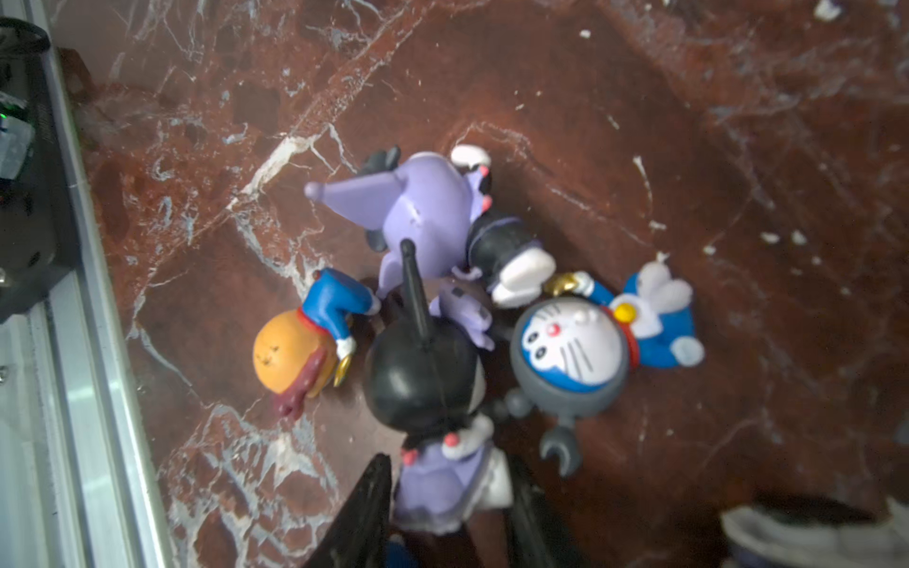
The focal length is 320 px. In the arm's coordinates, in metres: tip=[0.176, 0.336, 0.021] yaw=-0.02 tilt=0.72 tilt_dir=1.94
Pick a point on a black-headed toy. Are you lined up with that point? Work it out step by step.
Black-headed toy: pixel (423, 374)
Where the gripper would land if it went straight down: (439, 469)
Offset right in the picture ≈ 0.003 m
Offset up in the picture ≈ 0.027 m
Picture right, in the arm's axes = (cos(yaw), sin(yaw)) = (cos(-0.02), sin(-0.02)) = (1.000, -0.020)
Picture up, in the arm's axes = (-sin(yaw), cos(yaw)) = (0.020, 1.000)
Move = offset right × picture right + offset up × picture up = 0.003 × (1.000, -0.020) + 0.027 × (0.020, 1.000) = (0.004, 0.027) m
New position = tip + move = (0.176, 0.336) + (0.004, 0.027) = (0.180, 0.363) m
Length of the move = √(0.004² + 0.027²) = 0.027 m
Lined up (within 0.02 m)? 0.027 ≥ 0.02, so no
